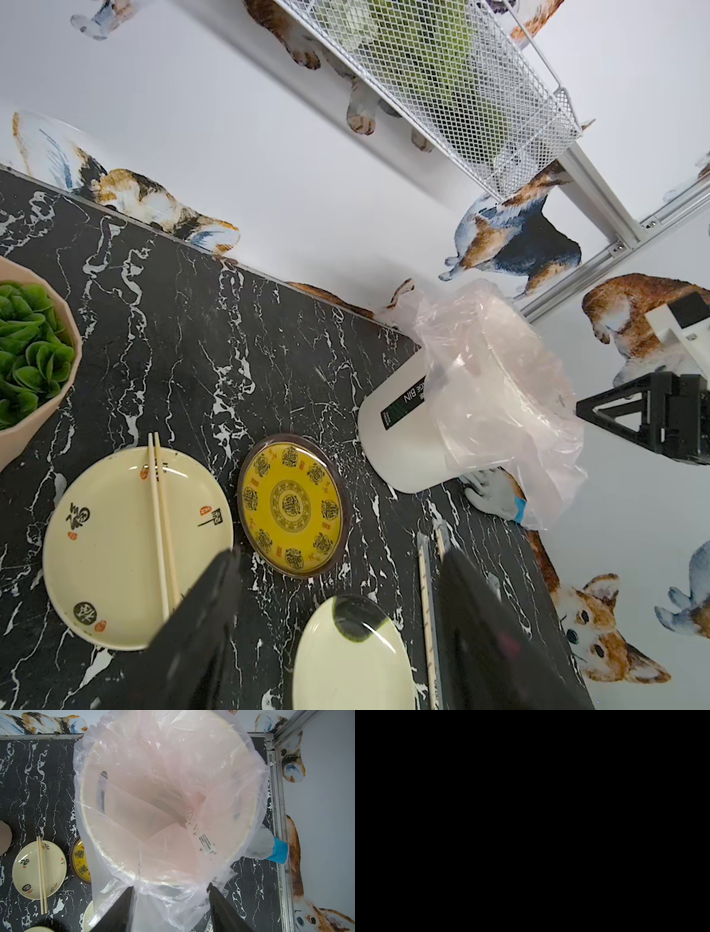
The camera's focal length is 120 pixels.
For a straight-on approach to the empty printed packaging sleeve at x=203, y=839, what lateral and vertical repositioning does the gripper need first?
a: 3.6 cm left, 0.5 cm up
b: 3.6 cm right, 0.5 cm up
b
